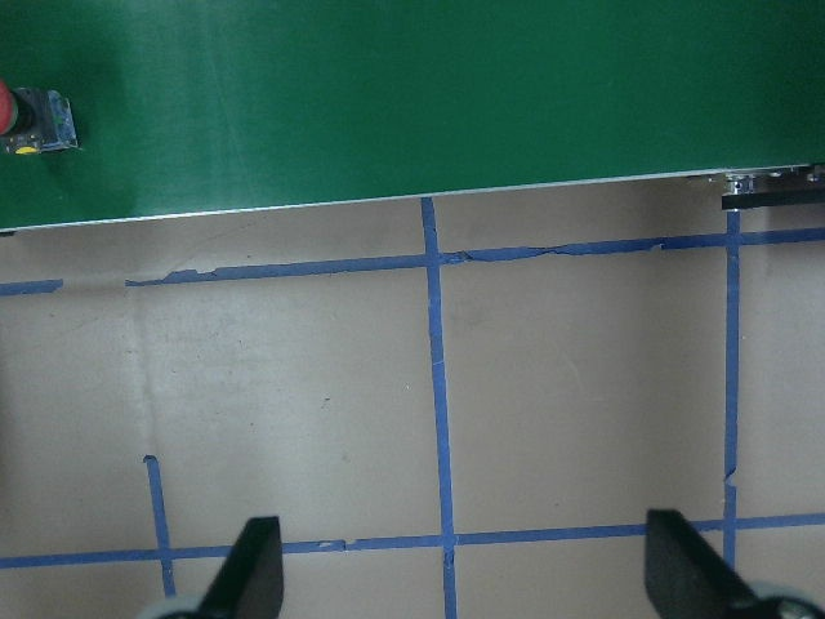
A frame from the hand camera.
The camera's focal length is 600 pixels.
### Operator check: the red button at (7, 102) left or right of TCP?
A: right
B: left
B: left

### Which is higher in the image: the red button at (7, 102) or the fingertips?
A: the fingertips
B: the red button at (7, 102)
B: the red button at (7, 102)

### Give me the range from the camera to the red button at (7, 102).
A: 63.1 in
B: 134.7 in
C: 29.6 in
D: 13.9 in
D: 13.9 in

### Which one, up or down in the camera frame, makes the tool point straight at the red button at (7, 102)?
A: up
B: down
A: up

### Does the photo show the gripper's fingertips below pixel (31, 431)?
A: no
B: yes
B: yes

